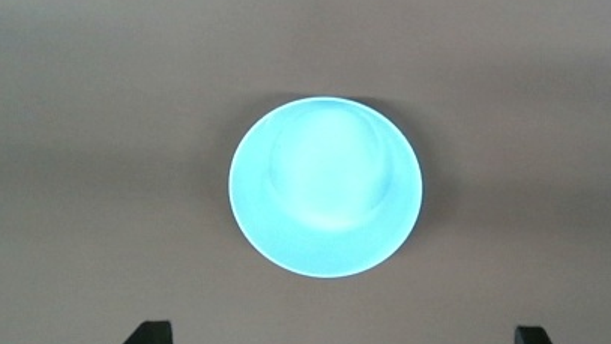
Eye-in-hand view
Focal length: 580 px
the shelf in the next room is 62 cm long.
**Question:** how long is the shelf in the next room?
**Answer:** the shelf in the next room is 62 cm long.

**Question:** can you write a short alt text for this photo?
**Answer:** a light blue bowl sits on a plain grayish-brown surface, seen from above.

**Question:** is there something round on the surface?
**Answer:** yes, there is

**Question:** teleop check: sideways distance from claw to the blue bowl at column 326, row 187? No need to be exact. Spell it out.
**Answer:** Left: one inch

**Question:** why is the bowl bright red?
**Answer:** it's not red, it's light blue

